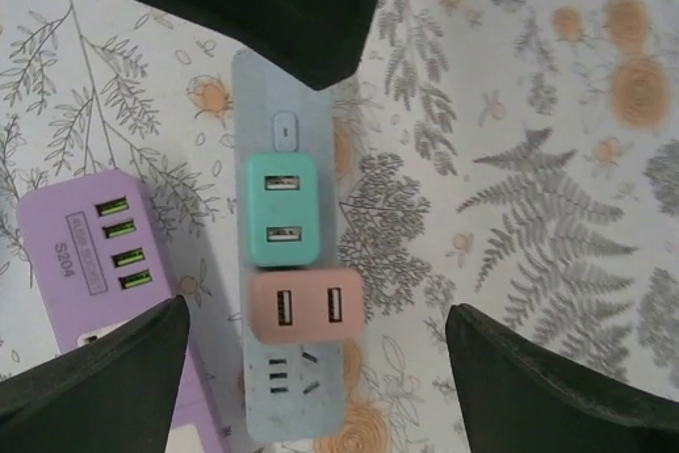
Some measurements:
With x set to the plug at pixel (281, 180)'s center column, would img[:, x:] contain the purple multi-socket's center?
no
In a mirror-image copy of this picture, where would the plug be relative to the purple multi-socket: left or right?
left
